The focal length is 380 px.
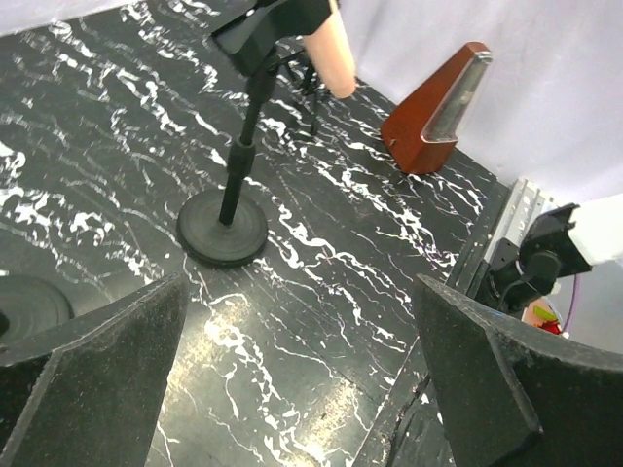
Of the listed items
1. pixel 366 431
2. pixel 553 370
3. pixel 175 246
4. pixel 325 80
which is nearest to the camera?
pixel 553 370

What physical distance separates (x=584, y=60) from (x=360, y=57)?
37.7 centimetres

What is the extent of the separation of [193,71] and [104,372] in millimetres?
623

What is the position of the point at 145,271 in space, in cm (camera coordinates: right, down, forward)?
(-17.2, 3.8, 41.3)

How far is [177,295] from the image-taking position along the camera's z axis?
0.450ft

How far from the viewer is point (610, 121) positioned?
606 mm

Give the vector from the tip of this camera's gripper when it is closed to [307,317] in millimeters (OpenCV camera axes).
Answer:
(5, 76, 293)

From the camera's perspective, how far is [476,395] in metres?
0.10

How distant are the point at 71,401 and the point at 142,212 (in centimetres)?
40.7

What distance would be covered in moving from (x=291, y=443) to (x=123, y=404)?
1.025 feet

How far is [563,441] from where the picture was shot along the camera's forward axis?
0.217ft

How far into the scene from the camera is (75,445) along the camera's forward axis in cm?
7.8

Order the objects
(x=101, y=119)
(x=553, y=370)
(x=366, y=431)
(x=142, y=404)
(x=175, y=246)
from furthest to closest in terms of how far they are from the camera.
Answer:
(x=101, y=119) → (x=175, y=246) → (x=366, y=431) → (x=142, y=404) → (x=553, y=370)

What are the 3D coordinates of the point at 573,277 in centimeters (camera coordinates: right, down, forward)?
(45.2, 6.9, 63.2)

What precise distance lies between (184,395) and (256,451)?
86 mm

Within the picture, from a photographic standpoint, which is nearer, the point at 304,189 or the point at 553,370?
the point at 553,370

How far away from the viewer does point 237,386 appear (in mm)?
378

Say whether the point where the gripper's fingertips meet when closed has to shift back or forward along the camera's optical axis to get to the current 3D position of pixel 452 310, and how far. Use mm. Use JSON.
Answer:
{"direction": "back", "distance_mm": 38}

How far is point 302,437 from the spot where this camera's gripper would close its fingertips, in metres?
0.28

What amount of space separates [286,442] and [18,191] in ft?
1.29

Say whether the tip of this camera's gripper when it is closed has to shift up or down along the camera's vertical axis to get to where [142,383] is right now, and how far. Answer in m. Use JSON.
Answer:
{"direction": "down", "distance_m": 0.024}

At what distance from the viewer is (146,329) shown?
0.11 m

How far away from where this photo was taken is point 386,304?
19.19 inches

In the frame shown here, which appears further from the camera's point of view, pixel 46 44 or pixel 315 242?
pixel 46 44

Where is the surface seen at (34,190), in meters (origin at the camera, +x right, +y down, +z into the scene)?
(-0.303, -0.052, 0.423)

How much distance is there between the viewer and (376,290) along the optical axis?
1.621ft
